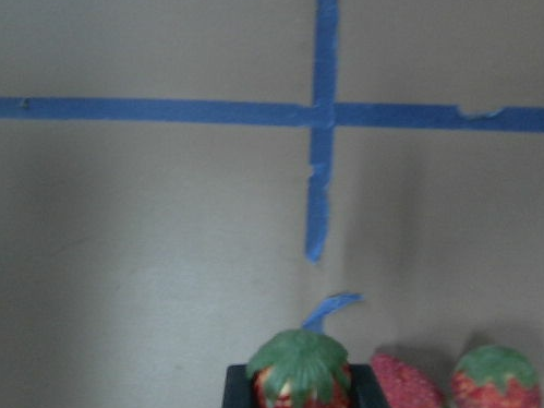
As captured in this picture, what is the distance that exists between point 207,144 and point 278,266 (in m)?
0.06

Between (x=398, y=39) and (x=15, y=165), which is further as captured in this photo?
(x=15, y=165)

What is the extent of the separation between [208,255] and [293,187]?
0.161 ft

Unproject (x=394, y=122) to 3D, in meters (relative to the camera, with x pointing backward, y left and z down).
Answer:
(-0.209, -0.050, -0.033)

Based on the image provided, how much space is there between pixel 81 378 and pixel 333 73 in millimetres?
183

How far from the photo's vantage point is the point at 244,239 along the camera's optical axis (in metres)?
0.22

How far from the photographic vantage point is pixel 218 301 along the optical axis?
8.92 inches

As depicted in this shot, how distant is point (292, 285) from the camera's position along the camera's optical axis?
0.724 ft

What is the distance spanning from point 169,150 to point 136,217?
0.04 metres

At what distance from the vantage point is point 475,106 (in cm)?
20.4

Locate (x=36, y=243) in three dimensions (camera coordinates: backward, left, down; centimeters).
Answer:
(-23.9, 11.2, 1.9)

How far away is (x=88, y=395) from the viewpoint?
0.24 m

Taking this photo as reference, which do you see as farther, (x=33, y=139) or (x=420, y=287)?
(x=33, y=139)

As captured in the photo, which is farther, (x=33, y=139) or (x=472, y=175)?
(x=33, y=139)

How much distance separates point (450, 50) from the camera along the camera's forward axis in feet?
0.67

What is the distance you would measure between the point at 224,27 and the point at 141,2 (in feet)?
0.13

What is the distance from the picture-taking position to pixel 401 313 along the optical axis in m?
0.21

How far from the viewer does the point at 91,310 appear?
237 mm

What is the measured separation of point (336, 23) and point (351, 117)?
3.9cm

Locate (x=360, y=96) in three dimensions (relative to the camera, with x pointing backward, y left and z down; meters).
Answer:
(-0.211, -0.036, -0.044)

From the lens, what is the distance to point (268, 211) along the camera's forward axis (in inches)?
8.67
